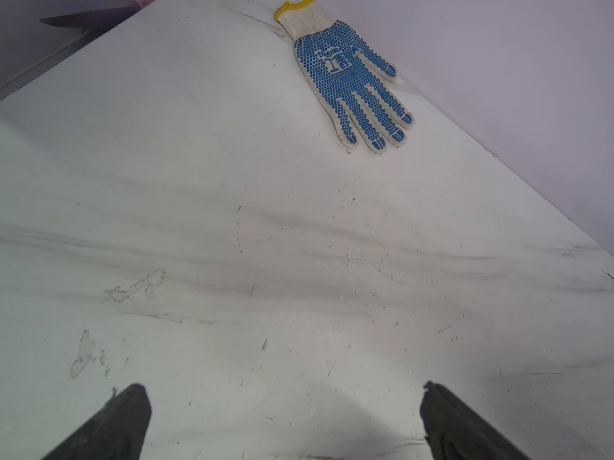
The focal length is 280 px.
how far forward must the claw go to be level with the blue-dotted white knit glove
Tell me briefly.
Approximately 36.5 cm.
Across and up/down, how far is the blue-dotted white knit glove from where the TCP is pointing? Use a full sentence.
Move 6.1 cm to the right and 12.5 cm up to align with the blue-dotted white knit glove.
